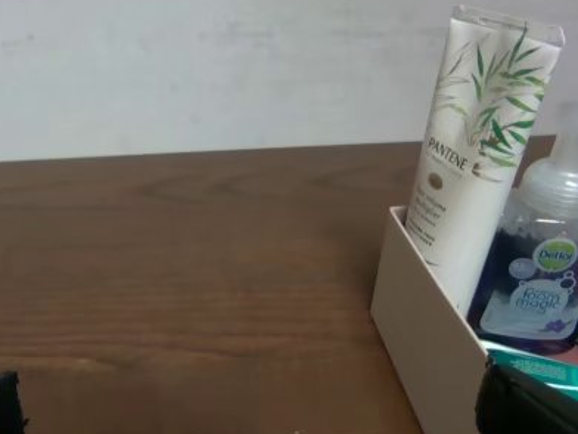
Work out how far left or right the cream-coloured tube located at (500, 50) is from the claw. right 12.1 centimeters
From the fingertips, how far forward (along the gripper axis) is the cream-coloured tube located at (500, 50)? 16.2 centimeters
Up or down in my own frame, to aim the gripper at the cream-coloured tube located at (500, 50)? up
